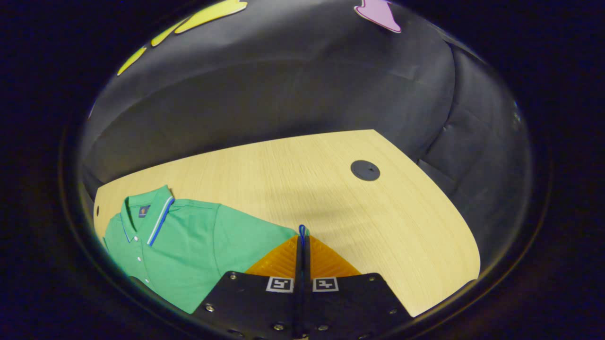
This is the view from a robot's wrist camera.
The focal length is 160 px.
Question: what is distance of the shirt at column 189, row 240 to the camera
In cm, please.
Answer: It's roughly 12.7 cm from the lens.

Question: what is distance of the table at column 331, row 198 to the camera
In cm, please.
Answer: It's roughly 19.5 cm from the lens.

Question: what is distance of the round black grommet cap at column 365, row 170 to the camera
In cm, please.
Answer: It's roughly 23.7 cm from the lens.

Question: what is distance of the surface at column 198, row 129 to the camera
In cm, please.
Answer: It's roughly 22.7 cm from the lens.

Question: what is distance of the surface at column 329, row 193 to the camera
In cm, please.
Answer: It's roughly 20.1 cm from the lens.

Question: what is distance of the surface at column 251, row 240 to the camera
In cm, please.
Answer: It's roughly 14.7 cm from the lens.

